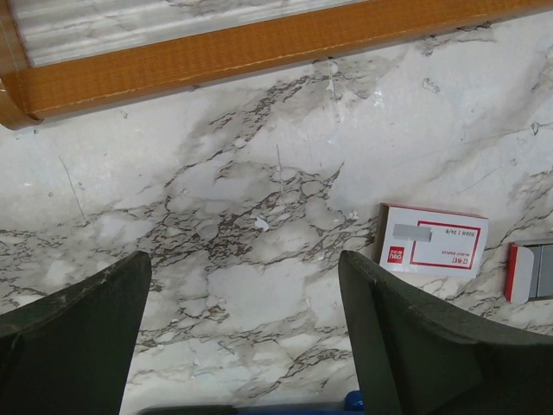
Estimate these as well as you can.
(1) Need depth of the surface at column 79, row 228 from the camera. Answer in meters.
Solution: About 0.193 meters.
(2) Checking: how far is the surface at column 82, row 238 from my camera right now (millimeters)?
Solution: About 194 millimeters.
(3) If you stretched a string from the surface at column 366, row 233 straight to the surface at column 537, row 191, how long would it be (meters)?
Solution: About 0.122 meters.
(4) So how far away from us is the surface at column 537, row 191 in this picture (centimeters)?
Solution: About 25.0 centimeters.
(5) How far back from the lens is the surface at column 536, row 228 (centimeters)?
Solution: About 25.4 centimeters.
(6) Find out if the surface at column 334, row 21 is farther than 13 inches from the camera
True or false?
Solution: False.
